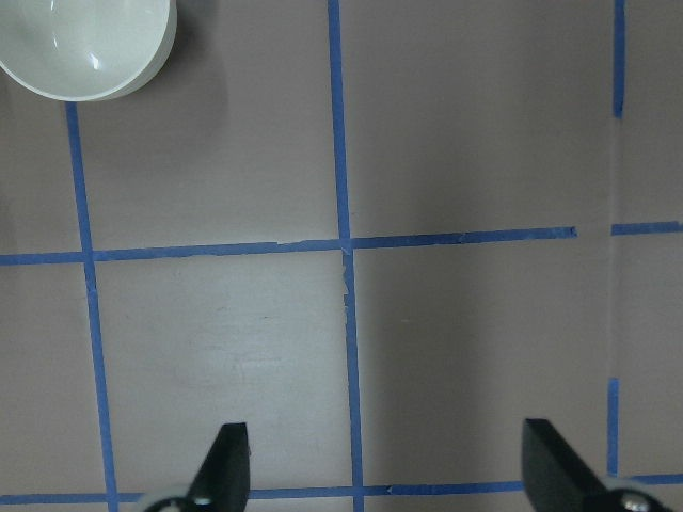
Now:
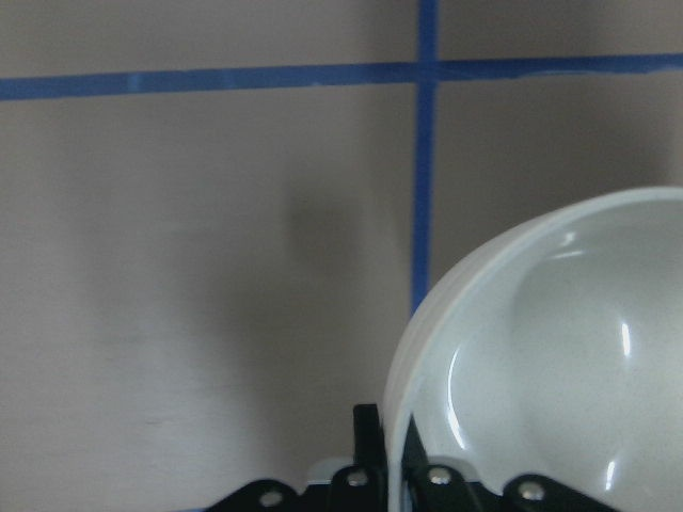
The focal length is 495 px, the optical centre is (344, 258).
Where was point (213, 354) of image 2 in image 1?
[237, 144]
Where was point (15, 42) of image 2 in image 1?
out of view
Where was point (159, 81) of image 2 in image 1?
out of view
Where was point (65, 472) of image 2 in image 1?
[149, 216]
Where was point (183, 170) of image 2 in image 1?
[224, 30]
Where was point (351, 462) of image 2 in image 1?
on the gripper
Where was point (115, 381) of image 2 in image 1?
[181, 158]
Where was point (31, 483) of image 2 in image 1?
[130, 222]
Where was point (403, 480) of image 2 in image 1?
on the gripper
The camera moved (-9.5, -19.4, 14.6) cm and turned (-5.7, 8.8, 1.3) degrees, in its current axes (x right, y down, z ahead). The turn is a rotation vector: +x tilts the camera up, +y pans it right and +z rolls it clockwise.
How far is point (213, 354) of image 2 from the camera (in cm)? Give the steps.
Same point in image 1: (237, 144)
Lens distortion: small
With the camera's turn undone = (237, 144) rotated by (5.7, -8.8, -1.3) degrees = (146, 87)
Disparity in y = 87 - 354 = -267 px
Pixels from centre = 87 - 258 = -171 px
Depth = (focal length * move down - pixels from centre * move ahead) / disparity = (495 * (-19.4) - (-171) * 14.6) / (-267) = (-9603 - (-2496.6)) / (-267) = -7106.4 / (-267) = 26.6 cm
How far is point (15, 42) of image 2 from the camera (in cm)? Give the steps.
Same point in image 1: out of view, so can't triangulate
Depth ≈ 22.5 cm
